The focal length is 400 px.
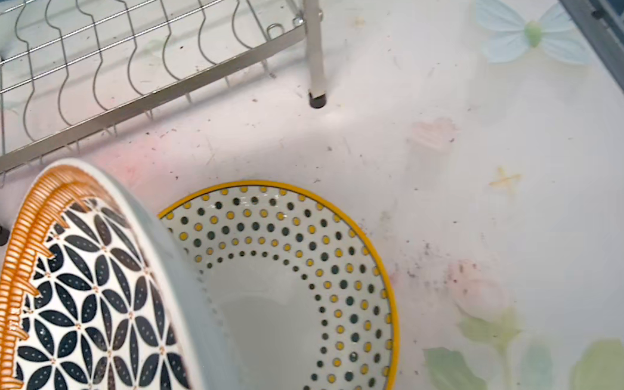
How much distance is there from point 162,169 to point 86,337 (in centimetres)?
21.7

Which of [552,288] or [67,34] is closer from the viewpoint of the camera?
[552,288]

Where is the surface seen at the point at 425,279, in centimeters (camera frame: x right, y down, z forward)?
(8.2, 6.0, 30.4)

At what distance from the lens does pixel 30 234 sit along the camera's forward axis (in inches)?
6.68

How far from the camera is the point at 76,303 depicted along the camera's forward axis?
0.559 feet

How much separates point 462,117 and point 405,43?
0.322ft

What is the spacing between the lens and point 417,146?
1.193ft

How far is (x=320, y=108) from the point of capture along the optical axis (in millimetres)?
391

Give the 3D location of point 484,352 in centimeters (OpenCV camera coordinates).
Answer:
(11.5, 10.0, 27.7)

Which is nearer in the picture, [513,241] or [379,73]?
[513,241]

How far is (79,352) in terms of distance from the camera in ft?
0.558

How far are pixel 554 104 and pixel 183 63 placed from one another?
1.152 ft

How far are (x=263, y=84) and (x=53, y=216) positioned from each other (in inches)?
10.82

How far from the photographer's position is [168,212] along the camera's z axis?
29.9 centimetres

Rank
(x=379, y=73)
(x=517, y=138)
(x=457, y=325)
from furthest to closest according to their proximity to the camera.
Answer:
(x=379, y=73) > (x=517, y=138) > (x=457, y=325)

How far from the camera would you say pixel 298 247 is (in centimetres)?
30.2

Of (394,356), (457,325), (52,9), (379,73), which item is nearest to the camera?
(394,356)

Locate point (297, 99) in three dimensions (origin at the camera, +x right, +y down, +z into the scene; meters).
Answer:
(-0.016, -0.083, 0.398)

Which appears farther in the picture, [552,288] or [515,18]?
[515,18]

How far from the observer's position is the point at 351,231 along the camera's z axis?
0.940ft

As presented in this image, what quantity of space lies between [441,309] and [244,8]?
1.190 feet

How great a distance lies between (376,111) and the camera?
386 millimetres

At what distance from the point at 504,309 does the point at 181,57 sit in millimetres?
376
